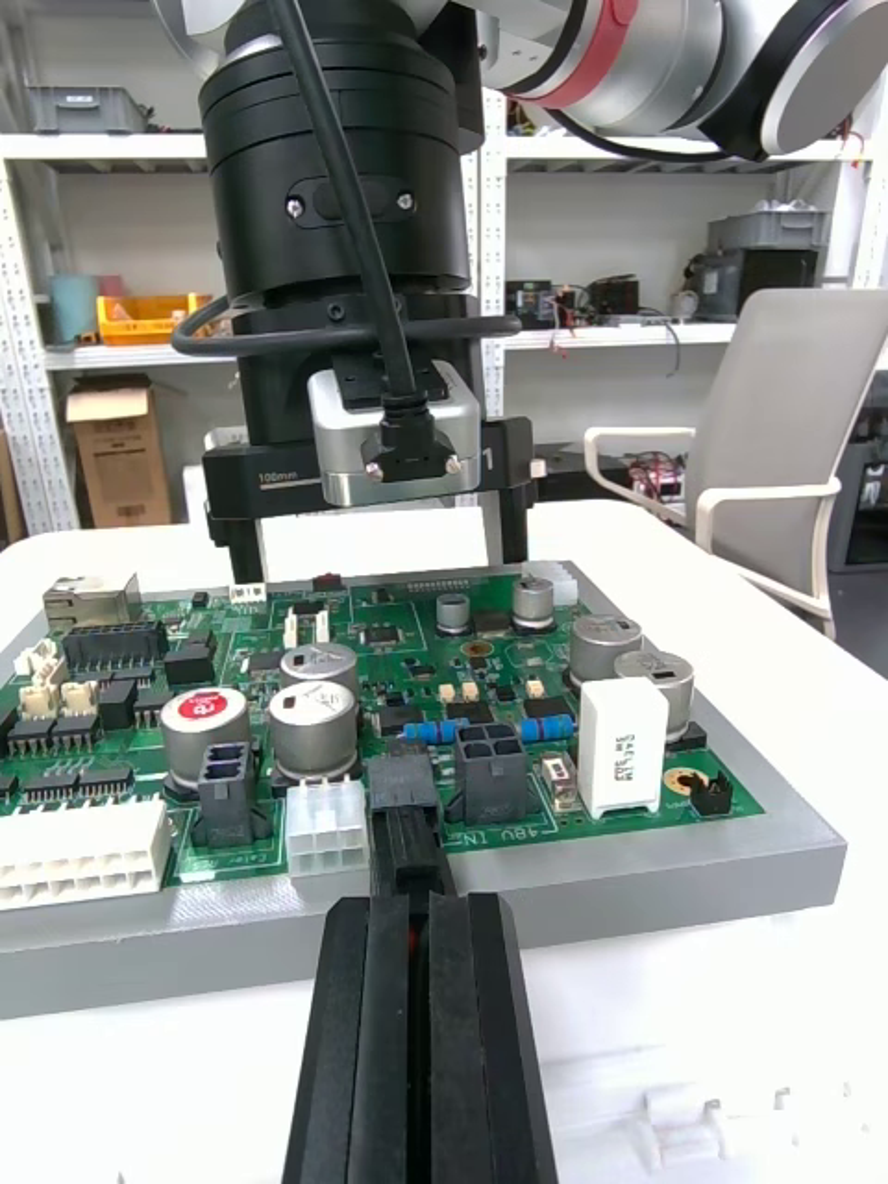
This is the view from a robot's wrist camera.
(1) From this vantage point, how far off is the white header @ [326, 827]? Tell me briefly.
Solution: About 137 millimetres from the camera.
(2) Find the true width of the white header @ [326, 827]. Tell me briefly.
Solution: 15 millimetres wide.
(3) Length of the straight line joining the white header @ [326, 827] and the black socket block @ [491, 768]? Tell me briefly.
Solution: Just about 35 millimetres.
